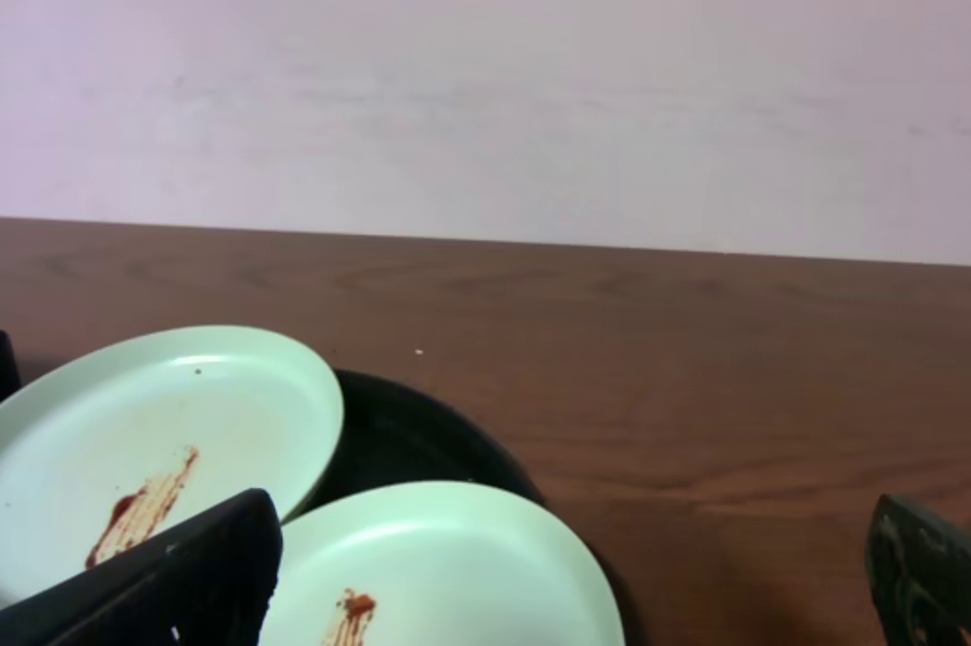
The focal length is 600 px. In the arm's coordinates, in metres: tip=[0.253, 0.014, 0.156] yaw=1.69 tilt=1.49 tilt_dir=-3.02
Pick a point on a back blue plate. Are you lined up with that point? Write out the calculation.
Back blue plate: pixel (142, 457)
Where the gripper would land if lowered vertically: below the image
Gap right in the image ≈ -0.230 m
Gap up in the image ≈ 0.175 m
Image right, in the arm's axes = (cos(yaw), sin(yaw)) = (cos(1.69), sin(1.69)) = (-0.119, 0.993)
Image up, in the arm's axes = (-sin(yaw), cos(yaw)) = (-0.993, -0.119)
Move = gap right * image right + gap up * image up = -0.230 * (-0.119, 0.993) + 0.175 * (-0.993, -0.119) = (-0.146, -0.249) m
Target = tip + move = (0.253, 0.014) + (-0.146, -0.249) = (0.107, -0.235) m
Distance to move = sqrt((-0.146)^2 + (-0.249)^2) = 0.289 m
Lined up (within 0.02 m)? 0.289 >= 0.02, so no
